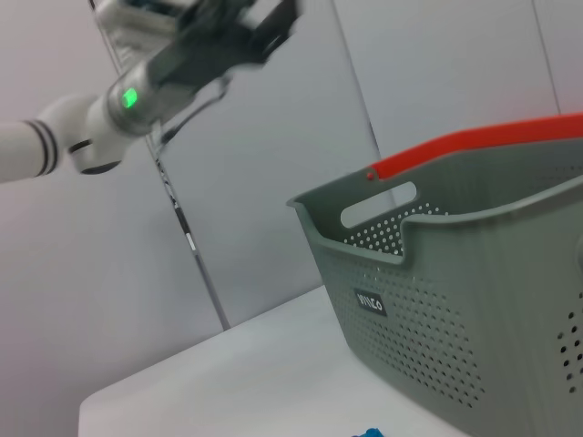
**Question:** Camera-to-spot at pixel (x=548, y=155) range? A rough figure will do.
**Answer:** about 23 in

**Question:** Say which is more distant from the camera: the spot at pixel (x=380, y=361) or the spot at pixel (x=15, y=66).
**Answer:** the spot at pixel (x=15, y=66)

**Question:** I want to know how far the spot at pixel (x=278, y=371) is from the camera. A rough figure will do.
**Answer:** about 27 in

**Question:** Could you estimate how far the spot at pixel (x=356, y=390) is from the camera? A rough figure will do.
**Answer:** about 23 in

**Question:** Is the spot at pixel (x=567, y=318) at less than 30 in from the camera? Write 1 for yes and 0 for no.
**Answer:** 1

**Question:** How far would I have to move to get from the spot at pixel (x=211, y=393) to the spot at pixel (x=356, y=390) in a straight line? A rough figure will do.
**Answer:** about 8 in

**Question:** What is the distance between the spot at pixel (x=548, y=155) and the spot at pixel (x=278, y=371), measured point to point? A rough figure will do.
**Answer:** about 16 in

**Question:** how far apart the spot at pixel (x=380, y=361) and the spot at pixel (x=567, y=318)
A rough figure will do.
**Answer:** about 9 in

